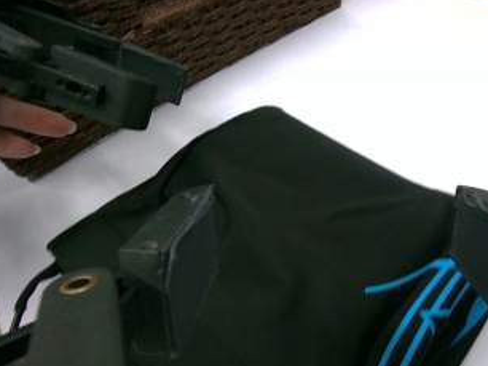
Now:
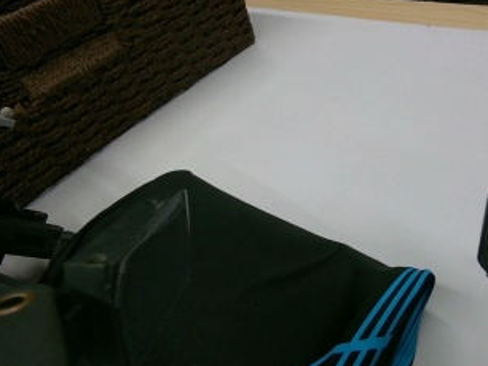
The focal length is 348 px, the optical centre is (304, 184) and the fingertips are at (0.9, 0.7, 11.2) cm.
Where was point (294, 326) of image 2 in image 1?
[380, 249]
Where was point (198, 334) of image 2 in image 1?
[289, 244]
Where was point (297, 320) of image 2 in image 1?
[383, 244]
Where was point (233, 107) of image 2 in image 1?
[318, 63]
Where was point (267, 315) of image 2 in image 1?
[354, 236]
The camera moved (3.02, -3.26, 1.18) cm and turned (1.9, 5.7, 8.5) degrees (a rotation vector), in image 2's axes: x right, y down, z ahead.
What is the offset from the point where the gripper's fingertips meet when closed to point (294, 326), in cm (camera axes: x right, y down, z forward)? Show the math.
Match in image 1: (380, 249)
Lens distortion: small
With the camera's turn undone = (380, 249) rotated by (-1.9, -5.7, -8.5) degrees = (354, 250)
Parallax in y = 250 − 326 = -76 px
Pixels from centre = 250 − 184 = 66 px
Depth = (focal length × move down − pixels from centre × move ahead) ÷ parallax = (348 × (-3.26) − 66 × 1.18) ÷ (-76) = (-1134.48 − 77.88) ÷ (-76) = -1212.36 ÷ (-76) = 16.0 cm
Right of the camera = (x − centre x) × depth ÷ focal length = (294 − 304) × 16.0 ÷ 348 = -0.5 cm
Down from the camera = (y − centre y) × depth ÷ focal length = (326 − 184) × 16.0 ÷ 348 = 6.5 cm
From the fingertips = (right, down, depth) − fingertips = (-0.5, 6.5, 16.0) − (0.9, 0.7, 11.2) = (-1.4, 5.8, 4.8) cm
Between the fingers? no
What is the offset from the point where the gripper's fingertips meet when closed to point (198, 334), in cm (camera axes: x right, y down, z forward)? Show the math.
Match in image 1: (289, 244)
Lens distortion: small
With the camera's turn undone = (289, 244) rotated by (-1.9, -5.7, -8.5) degrees = (264, 261)
Parallax in y = 261 − 334 = -73 px
Pixels from centre = 261 − 184 = 77 px
Depth = (focal length × move down − pixels from centre × move ahead) ÷ parallax = (348 × (-3.26) − 77 × 1.18) ÷ (-73) = (-1134.48 − 90.86) ÷ (-73) = -1225.34 ÷ (-73) = 16.8 cm
Right of the camera = (x − centre x) × depth ÷ focal length = (198 − 304) × 16.8 ÷ 348 = -5.1 cm
Down from the camera = (y − centre y) × depth ÷ focal length = (334 − 184) × 16.8 ÷ 348 = 7.2 cm
From the fingertips = (right, down, depth) − fingertips = (-5.1, 7.2, 16.8) − (0.9, 0.7, 11.2) = (-6.0, 6.5, 5.6) cm
Between the fingers? no
